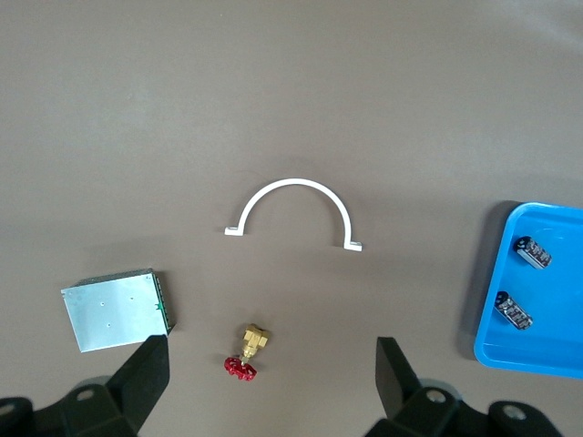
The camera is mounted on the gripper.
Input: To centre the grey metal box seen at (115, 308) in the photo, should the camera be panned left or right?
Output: left
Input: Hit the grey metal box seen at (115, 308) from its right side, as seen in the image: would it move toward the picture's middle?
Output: no
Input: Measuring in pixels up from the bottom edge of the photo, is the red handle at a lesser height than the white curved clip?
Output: yes
